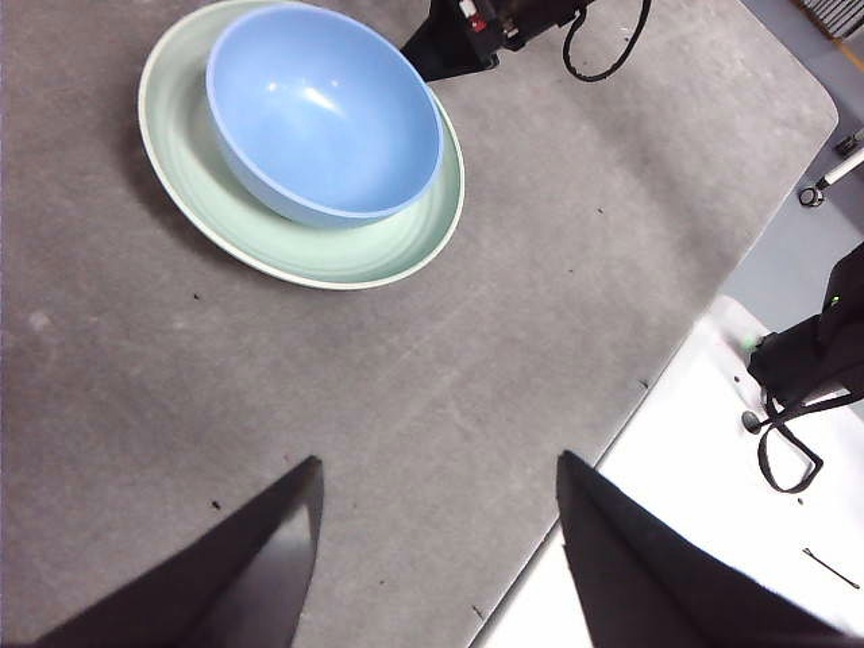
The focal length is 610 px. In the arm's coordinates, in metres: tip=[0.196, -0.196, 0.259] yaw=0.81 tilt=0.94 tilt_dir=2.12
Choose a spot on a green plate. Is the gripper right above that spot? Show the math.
Green plate: pixel (373, 255)
Spot straight below the gripper: (288, 607)
Offset right in the image ≈ 0.027 m
Offset up in the image ≈ 0.216 m
Image right, in the arm's axes = (cos(yaw), sin(yaw)) = (cos(0.81), sin(0.81)) = (0.689, 0.724)
Image up, in the arm's axes = (-sin(yaw), cos(yaw)) = (-0.724, 0.689)
Move = offset right · image right + offset up · image up = 0.027 · (0.689, 0.724) + 0.216 · (-0.724, 0.689) = (-0.138, 0.168) m
Target = tip + move = (0.196, -0.196) + (-0.138, 0.168) = (0.058, -0.028) m
Length of the move = √((-0.138)² + 0.168²) = 0.217 m
Lined up (within 0.02 m)? 0.217 ≥ 0.02, so no
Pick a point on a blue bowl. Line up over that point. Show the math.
Blue bowl: pixel (328, 120)
Spot straight below the gripper: (288, 607)
Offset right in the image ≈ -0.015 m (as if seen from straight overhead; perspective puts the point's pixel right of the landing spot)
Offset up in the image ≈ 0.312 m
Image right, in the arm's axes = (cos(yaw), sin(yaw)) = (cos(0.81), sin(0.81)) = (0.689, 0.724)
Image up, in the arm's axes = (-sin(yaw), cos(yaw)) = (-0.724, 0.689)
Move = offset right · image right + offset up · image up = -0.015 · (0.689, 0.724) + 0.312 · (-0.724, 0.689) = (-0.236, 0.204) m
Target = tip + move = (0.196, -0.196) + (-0.236, 0.204) = (-0.040, 0.008) m
Length of the move = √((-0.236)² + 0.204²) = 0.312 m
Already lined up (within 0.02 m)? 0.312 ≥ 0.02, so no
